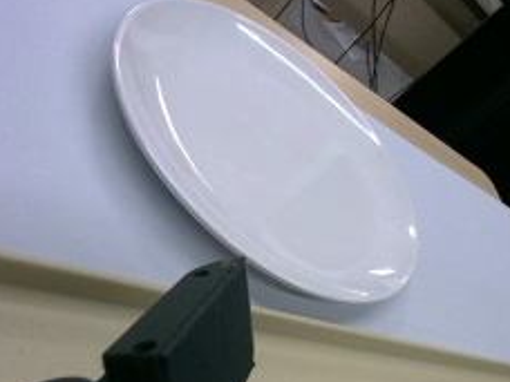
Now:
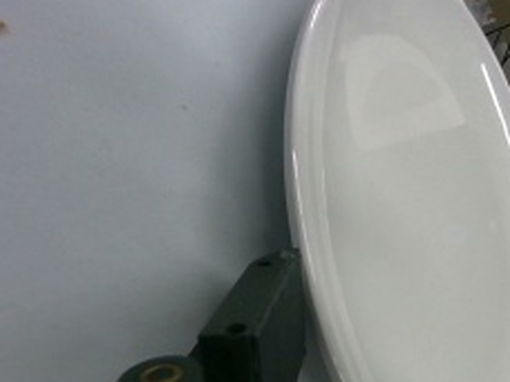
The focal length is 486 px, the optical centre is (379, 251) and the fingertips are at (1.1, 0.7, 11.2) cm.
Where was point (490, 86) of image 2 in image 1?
[284, 58]
